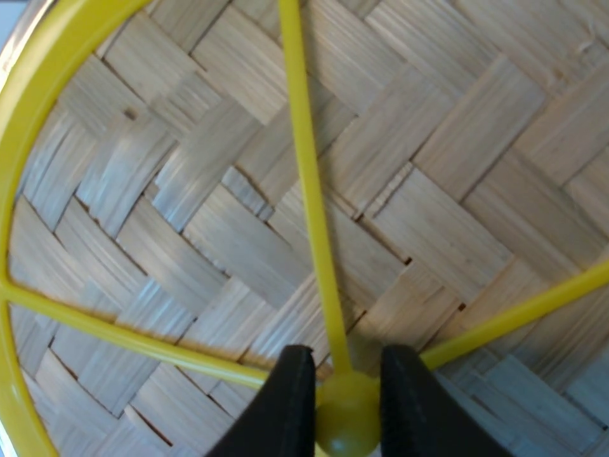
Distance of the surface at (320,398) from the lens? I need it in mm. Use a full sentence. Answer: Seen from the camera, the surface at (320,398) lies at a depth of 110 mm.
What's the straight distance from the surface at (432,94) over to the surface at (606,44)? I need it in mm. Use a full sentence. Answer: Measured point to point, the surface at (432,94) and the surface at (606,44) are 31 mm apart.
Camera-to-surface at (432,94) range? I need it in mm. Use a full sentence. Answer: In this image, the depth of the surface at (432,94) is roughly 109 mm.
